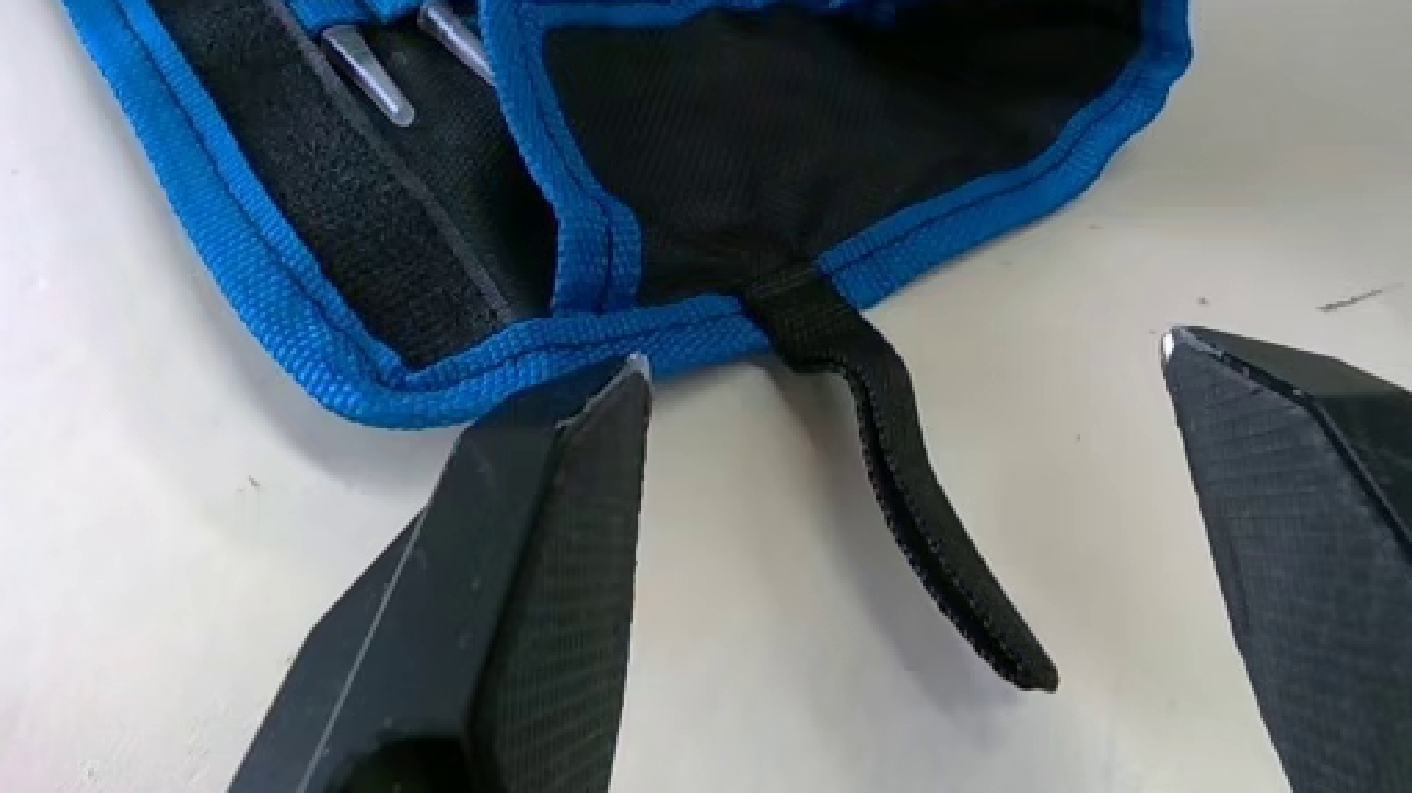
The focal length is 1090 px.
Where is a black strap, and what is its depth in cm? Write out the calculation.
Pixel: (816, 330)
Edges: (784, 273), (1052, 689)
Apparent size = √((1052 - 784)² + (689 - 273)²) = 495 px
Real size ≈ 6.4 cm
Distance from the camera = focal length × real size / apparent size = 1090 × 6.4 / 495 = 14.1 cm
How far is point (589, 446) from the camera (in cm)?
8.0
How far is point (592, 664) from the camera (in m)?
0.078
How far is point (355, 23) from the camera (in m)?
0.169
